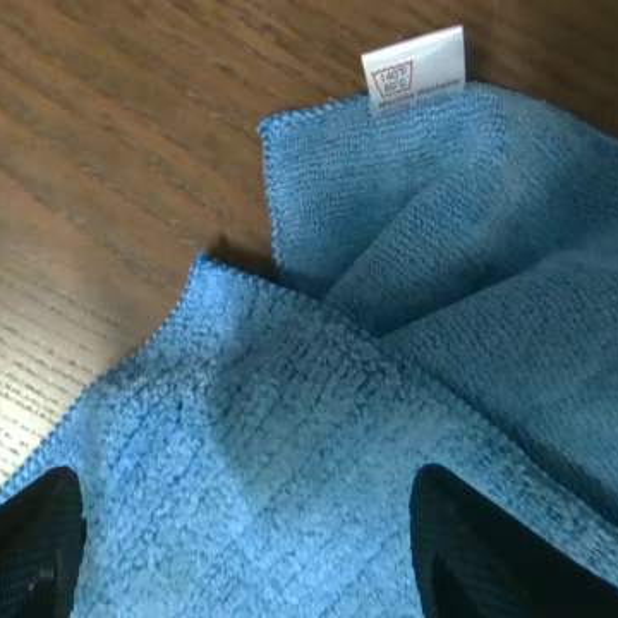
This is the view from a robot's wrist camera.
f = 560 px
The blue cloth at <521, 332> lies roughly 8 cm from the fingertips.
The white tag at <418, 67> lies roughly 12 cm from the fingertips.
